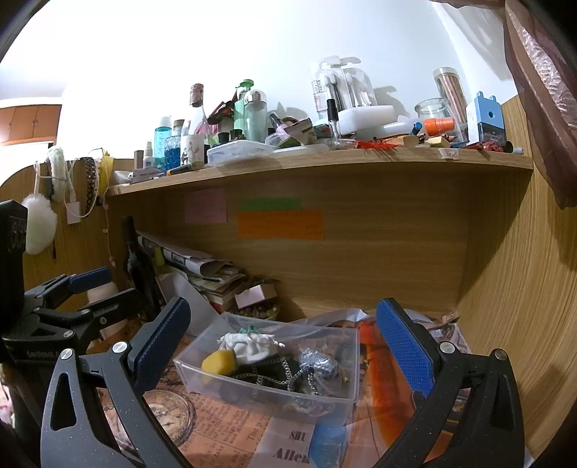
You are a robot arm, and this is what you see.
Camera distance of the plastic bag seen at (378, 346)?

Estimated at 379 mm.

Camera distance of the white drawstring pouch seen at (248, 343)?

Estimated at 309 mm.

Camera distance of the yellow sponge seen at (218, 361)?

Estimated at 260 mm.

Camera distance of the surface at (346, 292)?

Estimated at 466 mm.

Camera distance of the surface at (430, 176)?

Estimated at 346 mm.

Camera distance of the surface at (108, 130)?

Estimated at 688 mm.

